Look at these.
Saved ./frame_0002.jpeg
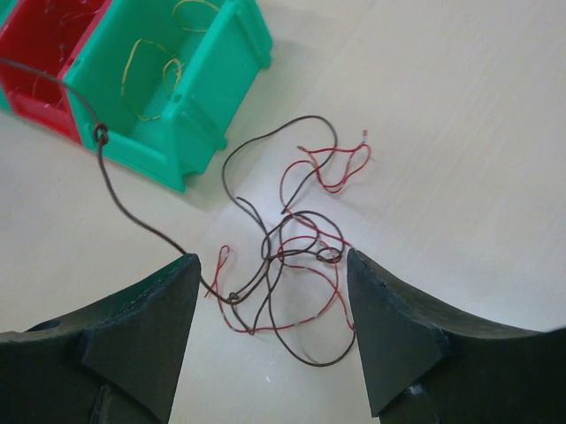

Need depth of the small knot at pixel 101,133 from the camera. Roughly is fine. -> Approx. 29 cm
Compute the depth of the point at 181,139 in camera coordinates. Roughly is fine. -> Approx. 26 cm
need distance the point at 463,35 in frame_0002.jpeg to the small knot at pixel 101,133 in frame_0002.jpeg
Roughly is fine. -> Approx. 31 cm
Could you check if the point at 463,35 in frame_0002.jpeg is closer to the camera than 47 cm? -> Yes
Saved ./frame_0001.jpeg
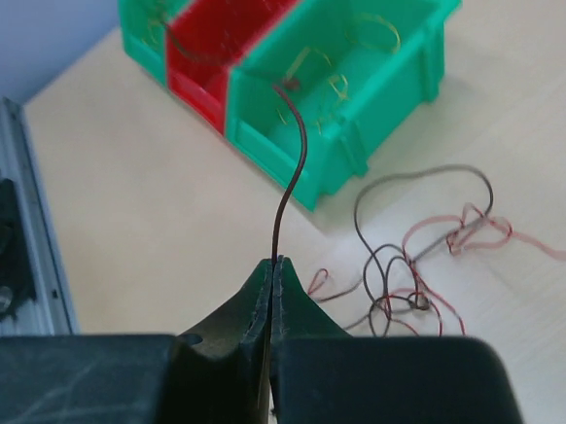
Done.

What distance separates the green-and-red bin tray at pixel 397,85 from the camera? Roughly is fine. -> Approx. 28 cm
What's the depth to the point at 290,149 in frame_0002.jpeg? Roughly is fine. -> Approx. 30 cm
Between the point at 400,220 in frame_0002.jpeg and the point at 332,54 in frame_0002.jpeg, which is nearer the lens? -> The point at 400,220 in frame_0002.jpeg
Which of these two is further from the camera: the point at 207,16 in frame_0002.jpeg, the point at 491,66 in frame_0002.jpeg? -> The point at 207,16 in frame_0002.jpeg
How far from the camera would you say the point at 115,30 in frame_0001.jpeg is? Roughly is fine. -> Approx. 63 cm
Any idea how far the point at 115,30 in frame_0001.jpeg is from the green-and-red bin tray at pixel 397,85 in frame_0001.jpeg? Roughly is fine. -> Approx. 54 cm
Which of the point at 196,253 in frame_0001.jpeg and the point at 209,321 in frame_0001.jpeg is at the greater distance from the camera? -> The point at 196,253 in frame_0001.jpeg
